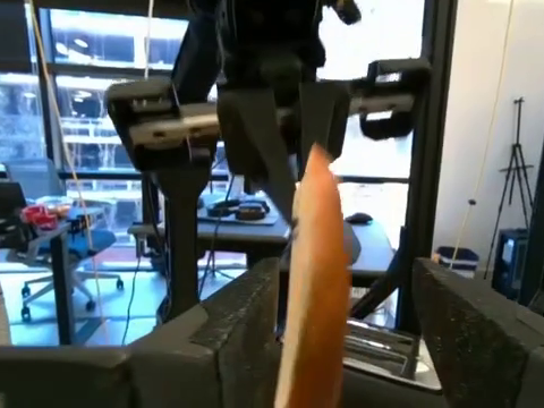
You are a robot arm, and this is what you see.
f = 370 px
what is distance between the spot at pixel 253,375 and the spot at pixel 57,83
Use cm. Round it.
369
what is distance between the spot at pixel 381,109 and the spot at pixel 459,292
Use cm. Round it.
18
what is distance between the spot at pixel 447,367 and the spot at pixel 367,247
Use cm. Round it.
113
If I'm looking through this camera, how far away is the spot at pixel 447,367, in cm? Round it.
8
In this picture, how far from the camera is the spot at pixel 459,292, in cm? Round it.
8
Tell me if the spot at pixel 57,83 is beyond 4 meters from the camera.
No
